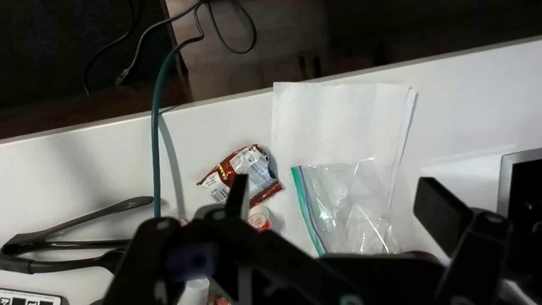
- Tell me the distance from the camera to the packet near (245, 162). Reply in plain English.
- It's roughly 416 mm from the lens.
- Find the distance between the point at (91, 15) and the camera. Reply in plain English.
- Approximately 1116 mm.
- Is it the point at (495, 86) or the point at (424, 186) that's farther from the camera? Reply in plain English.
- The point at (495, 86).
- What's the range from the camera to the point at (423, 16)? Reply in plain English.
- I'd estimate 1170 mm.
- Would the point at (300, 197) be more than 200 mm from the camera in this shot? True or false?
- true
